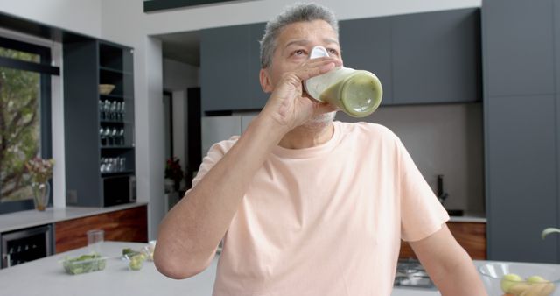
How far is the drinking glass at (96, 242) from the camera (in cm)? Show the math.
Endpoints: (95, 229), (95, 254)
Real span ≈ 11.2 cm
Apparent span = 254 - 229 = 25 px
Focal length ≈ 510 px
Depth = focal length × real span / apparent span = 510 × 11.2 / 25 = 228.5 cm
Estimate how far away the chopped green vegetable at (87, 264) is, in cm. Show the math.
Endpoints: (63, 267), (106, 260)
Real span ≈ 17.1 cm
Apparent span = √((106 - 63)² + (267 - 260)²) = 44 px
Depth = focal length × real span / apparent span = 510 × 17.1 / 44 = 198.2 cm
